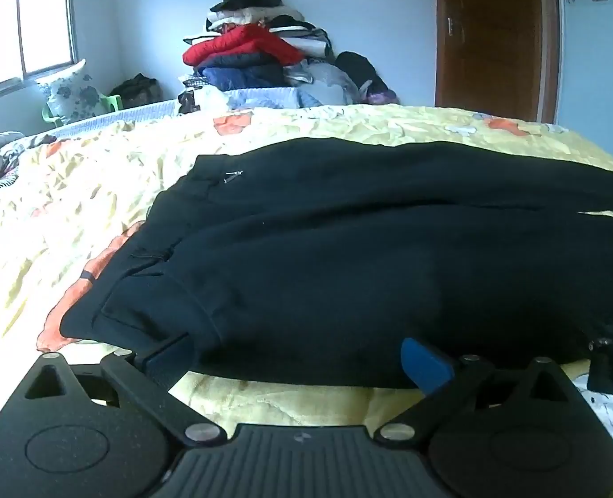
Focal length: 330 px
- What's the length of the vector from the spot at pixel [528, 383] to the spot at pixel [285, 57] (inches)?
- 81.8 in
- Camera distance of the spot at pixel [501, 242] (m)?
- 0.223 m
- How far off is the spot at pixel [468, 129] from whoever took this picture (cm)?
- 52.0 cm
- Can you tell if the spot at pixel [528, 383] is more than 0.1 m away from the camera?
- no
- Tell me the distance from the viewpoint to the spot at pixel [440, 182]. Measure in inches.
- 10.8 in
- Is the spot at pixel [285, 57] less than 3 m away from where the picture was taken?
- yes
